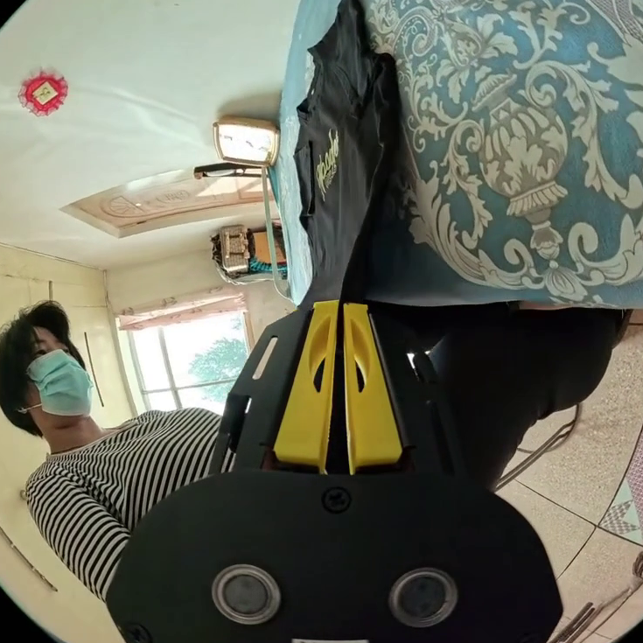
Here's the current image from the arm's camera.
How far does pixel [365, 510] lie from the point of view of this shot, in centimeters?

~4.4 cm.

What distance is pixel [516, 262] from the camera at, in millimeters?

~125 mm.

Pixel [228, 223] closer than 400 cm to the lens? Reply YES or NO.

YES.

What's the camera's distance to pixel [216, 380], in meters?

~3.684 m.

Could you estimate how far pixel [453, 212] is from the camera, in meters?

~0.165 m.

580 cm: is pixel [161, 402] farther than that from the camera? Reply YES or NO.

NO.

